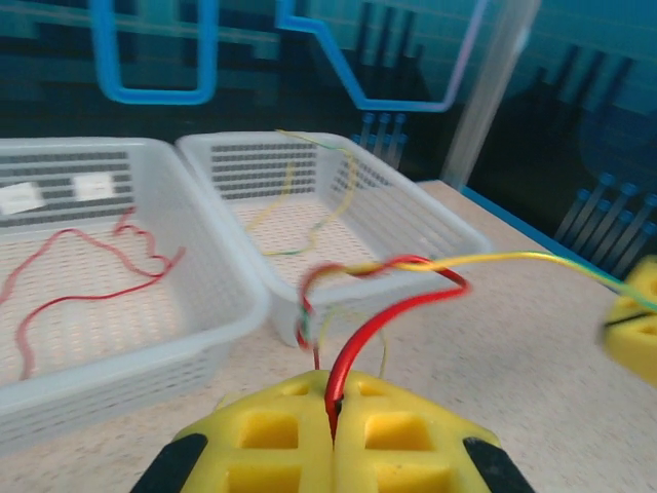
Q1. Under 92 cm from the camera, point 538,127? (Y/N)
A1. Y

Q2. Under 20 cm from the camera, point 305,333? (Y/N)
A2. N

Q3. Under 100 cm from the camera, point 130,156? (Y/N)
A3. Y

Q4. Under 30 cm from the camera, point 92,297? (Y/N)
A4. N

